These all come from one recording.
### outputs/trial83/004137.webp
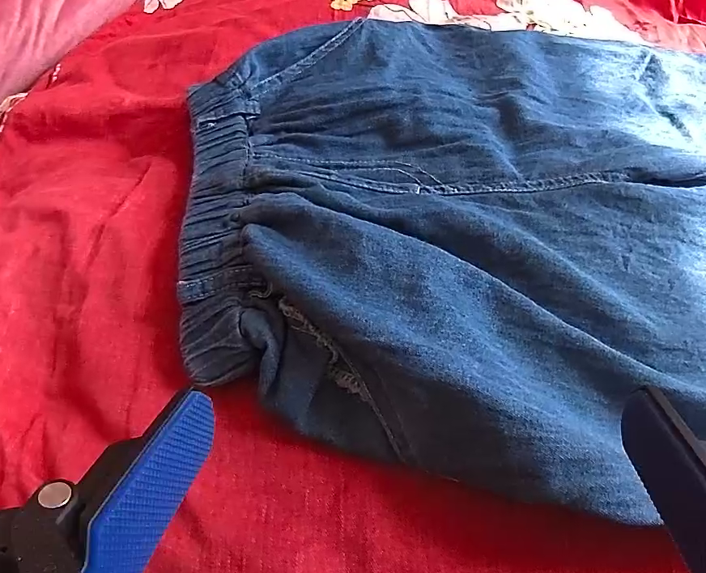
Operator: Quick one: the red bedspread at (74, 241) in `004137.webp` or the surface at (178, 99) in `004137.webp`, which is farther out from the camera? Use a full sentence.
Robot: Between the surface at (178, 99) in `004137.webp` and the red bedspread at (74, 241) in `004137.webp`, the greater distance from the camera belongs to the surface at (178, 99) in `004137.webp`.
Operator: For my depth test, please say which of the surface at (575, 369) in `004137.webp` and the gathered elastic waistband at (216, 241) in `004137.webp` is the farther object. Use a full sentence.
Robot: Out of the surface at (575, 369) in `004137.webp` and the gathered elastic waistband at (216, 241) in `004137.webp`, the one further from the camera is the gathered elastic waistband at (216, 241) in `004137.webp`.
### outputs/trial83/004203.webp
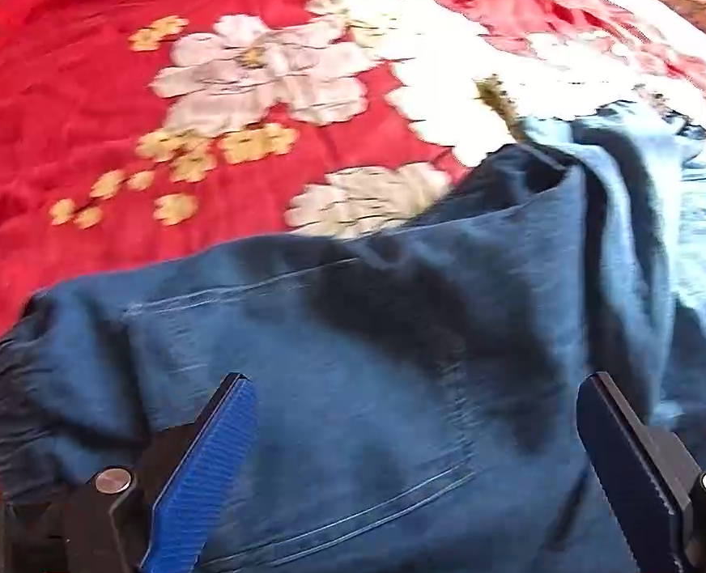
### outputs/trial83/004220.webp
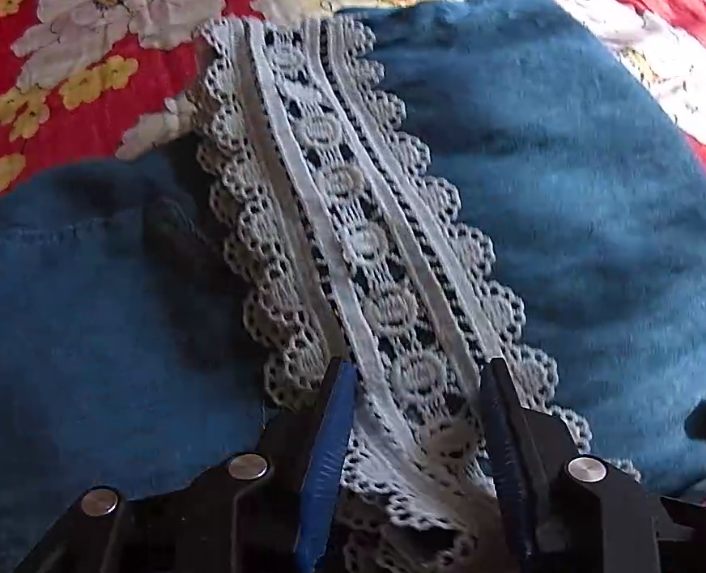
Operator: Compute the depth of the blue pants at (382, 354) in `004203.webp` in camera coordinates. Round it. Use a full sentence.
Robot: From where the picture was taken, the blue pants at (382, 354) in `004203.webp` is about 19 centimeters away.
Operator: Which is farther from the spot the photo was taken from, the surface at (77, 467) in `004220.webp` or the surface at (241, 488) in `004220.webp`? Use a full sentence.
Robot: For the surface at (77, 467) in `004220.webp` versus the surface at (241, 488) in `004220.webp`, the deeper object is the surface at (77, 467) in `004220.webp`.
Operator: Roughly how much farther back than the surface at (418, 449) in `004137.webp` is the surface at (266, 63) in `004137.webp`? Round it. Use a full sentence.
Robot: From the camera, the surface at (266, 63) in `004137.webp` is more distant than the surface at (418, 449) in `004137.webp` by 14 centimeters.
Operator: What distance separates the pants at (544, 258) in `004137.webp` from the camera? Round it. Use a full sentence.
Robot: The pants at (544, 258) in `004137.webp` has a depth from the camera of 20 centimeters.
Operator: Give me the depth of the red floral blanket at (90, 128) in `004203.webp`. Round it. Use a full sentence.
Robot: The red floral blanket at (90, 128) in `004203.webp` is at a depth of 29 centimeters.
